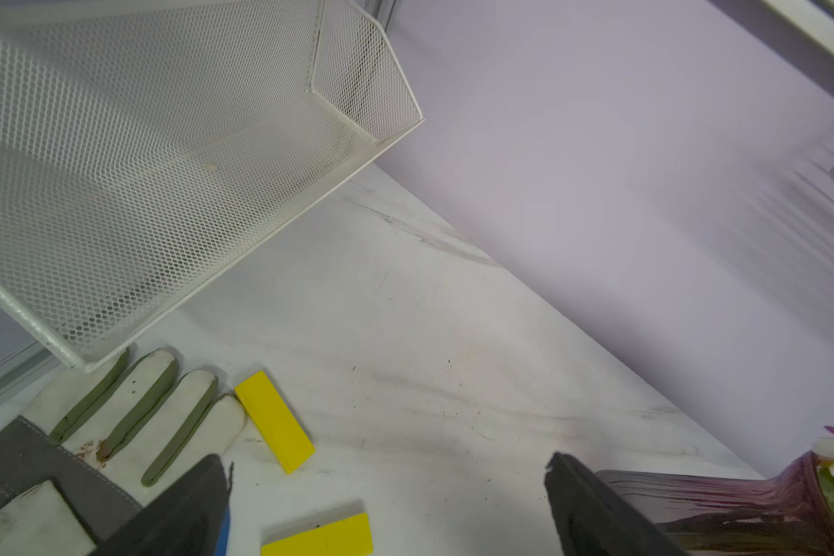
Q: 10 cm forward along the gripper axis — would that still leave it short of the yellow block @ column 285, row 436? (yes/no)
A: yes
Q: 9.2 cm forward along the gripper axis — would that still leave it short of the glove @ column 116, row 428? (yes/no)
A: yes
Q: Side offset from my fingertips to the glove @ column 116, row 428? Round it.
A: left: 23 cm
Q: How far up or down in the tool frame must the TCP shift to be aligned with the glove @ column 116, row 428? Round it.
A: down: 13 cm
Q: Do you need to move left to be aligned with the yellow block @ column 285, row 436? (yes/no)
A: yes
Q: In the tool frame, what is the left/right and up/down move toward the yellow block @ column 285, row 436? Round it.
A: left: 10 cm, down: 17 cm
